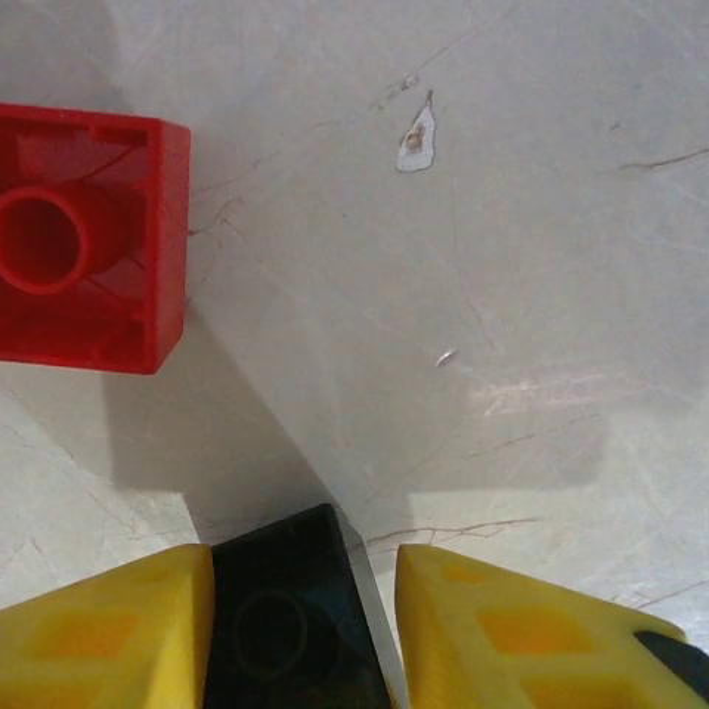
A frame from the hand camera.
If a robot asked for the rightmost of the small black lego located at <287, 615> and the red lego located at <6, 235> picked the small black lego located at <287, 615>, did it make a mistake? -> no
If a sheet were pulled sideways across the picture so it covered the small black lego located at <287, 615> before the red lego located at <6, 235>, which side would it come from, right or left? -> right
